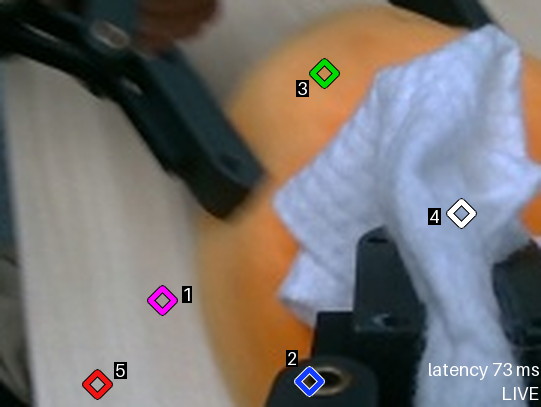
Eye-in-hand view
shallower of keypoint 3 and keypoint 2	keypoint 2
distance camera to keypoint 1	22.3 centimetres
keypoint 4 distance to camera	8.7 centimetres
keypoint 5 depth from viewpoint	20.5 centimetres
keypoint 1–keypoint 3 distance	11.1 centimetres
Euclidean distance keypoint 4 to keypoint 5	15.1 centimetres
